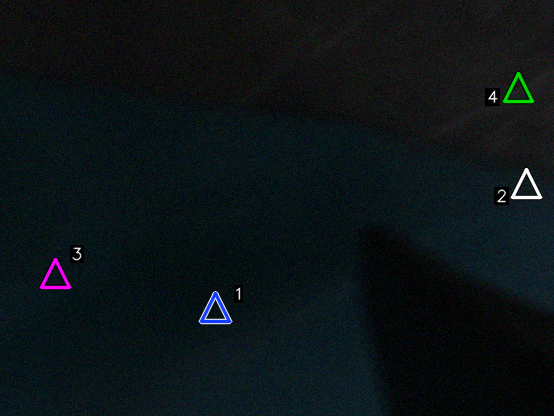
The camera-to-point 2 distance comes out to 226 mm.
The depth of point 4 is 212 mm.
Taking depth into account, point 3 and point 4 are 153 mm apart.
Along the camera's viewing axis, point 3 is 182 mm out.
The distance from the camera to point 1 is 200 mm.
